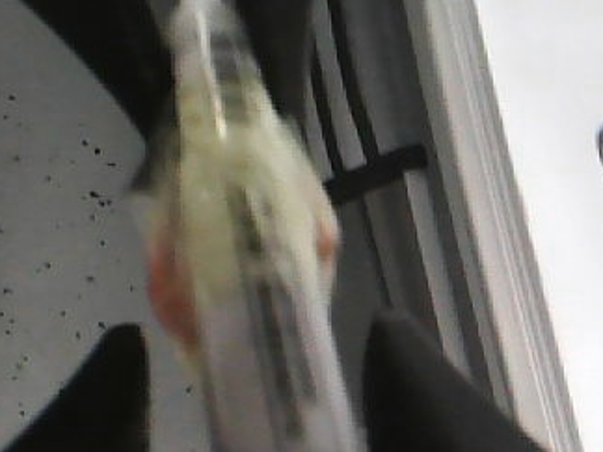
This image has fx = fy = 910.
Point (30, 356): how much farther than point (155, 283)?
36.4 inches.
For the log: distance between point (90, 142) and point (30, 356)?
10.3 inches.
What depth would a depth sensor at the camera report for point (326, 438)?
3.8 inches.
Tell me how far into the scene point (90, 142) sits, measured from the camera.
43.5 inches.
